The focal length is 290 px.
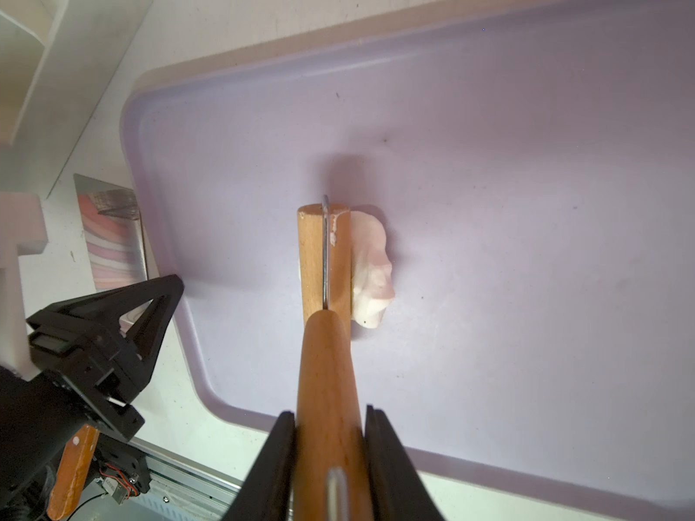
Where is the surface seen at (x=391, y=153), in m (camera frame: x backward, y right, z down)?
(-0.161, 0.023, -0.055)

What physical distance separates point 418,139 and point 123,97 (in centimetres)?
20.1

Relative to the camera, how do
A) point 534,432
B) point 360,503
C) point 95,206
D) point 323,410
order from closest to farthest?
1. point 360,503
2. point 323,410
3. point 534,432
4. point 95,206

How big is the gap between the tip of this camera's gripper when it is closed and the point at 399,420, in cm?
14.9

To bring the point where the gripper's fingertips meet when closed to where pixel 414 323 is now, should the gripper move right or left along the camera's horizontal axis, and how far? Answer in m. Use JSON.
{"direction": "right", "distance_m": 0.046}

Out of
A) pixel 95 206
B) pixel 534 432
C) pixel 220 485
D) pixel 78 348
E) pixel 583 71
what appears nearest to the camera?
pixel 583 71

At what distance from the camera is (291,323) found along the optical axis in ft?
0.72

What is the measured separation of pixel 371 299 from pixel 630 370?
0.15 meters

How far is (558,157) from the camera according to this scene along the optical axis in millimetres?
142

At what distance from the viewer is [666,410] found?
6.63 inches

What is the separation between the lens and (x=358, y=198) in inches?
6.85

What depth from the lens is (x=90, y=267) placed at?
10.51 inches

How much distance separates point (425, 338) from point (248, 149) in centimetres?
16.0

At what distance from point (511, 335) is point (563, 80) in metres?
0.12

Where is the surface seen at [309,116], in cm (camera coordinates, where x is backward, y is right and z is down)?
(-16.6, -2.2, -7.6)

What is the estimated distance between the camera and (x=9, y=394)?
5.73 inches

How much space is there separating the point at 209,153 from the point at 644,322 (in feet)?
0.87

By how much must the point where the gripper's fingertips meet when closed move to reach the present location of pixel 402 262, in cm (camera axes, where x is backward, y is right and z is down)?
(-8.5, 3.6, -5.0)

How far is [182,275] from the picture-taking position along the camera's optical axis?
0.24m

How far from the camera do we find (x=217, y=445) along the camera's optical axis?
1.007 feet

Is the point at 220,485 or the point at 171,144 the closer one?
the point at 171,144

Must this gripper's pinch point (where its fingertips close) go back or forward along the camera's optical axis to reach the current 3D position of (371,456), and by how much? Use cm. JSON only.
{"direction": "back", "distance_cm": 2.0}

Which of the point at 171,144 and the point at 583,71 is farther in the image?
the point at 171,144

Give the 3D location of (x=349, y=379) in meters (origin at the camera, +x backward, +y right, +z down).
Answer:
(-0.102, 0.000, 0.039)

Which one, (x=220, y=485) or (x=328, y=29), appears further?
(x=220, y=485)

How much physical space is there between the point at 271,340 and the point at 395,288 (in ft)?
0.36

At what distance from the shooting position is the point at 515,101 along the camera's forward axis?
0.14 meters
